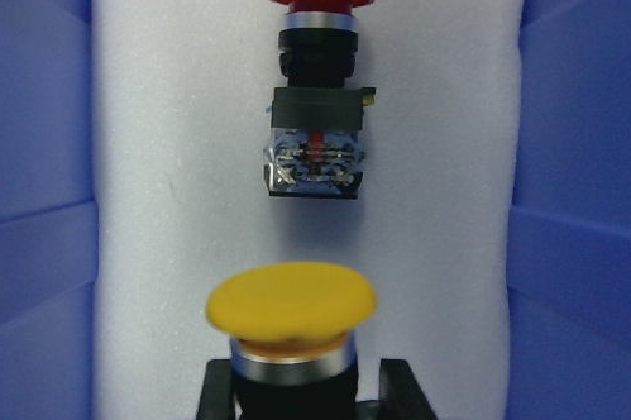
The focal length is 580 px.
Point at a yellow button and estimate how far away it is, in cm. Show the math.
Position in the image: (305, 302)
Endpoints: (208, 302), (376, 302)
Size in pixels = 376 - 208 = 168 px
Real size ≈ 4.2 cm
Distance = focal length * real size / size in pixels = 580 * 4.2 / 168 = 14.5 cm
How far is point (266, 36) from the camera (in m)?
0.23
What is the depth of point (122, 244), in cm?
23.6
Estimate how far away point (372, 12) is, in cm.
22.5
